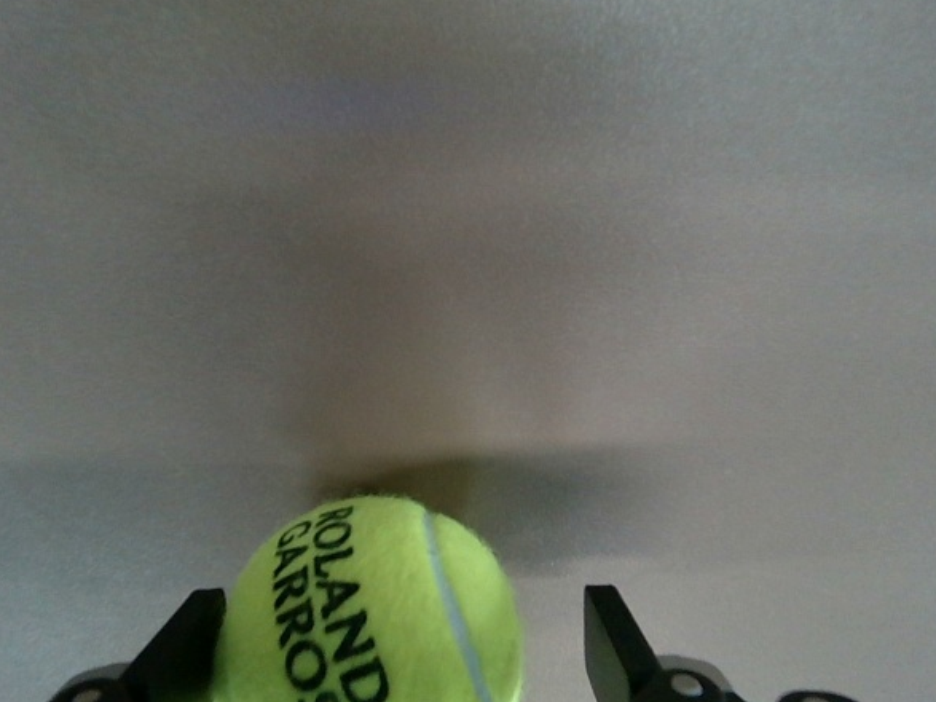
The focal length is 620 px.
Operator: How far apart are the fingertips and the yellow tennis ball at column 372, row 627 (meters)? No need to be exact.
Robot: Approx. 0.05 meters.
